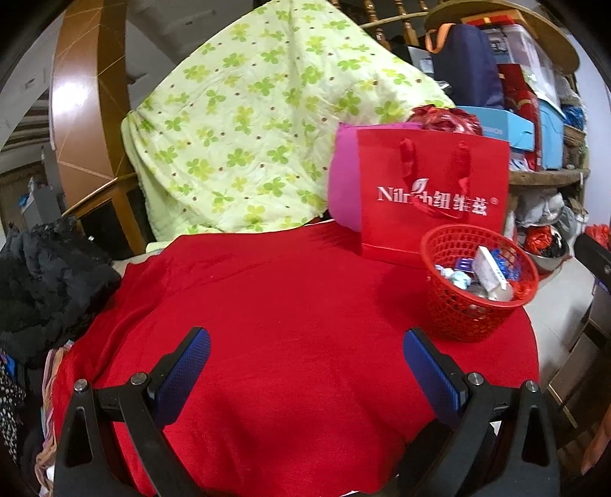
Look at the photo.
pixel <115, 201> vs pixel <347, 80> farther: pixel <115, 201>
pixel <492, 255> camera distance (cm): 35.0
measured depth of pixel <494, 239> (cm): 37.2
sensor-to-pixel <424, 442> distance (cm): 21.5
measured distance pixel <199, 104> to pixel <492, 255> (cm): 126.9
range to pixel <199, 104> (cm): 87.0
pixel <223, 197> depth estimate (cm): 99.0
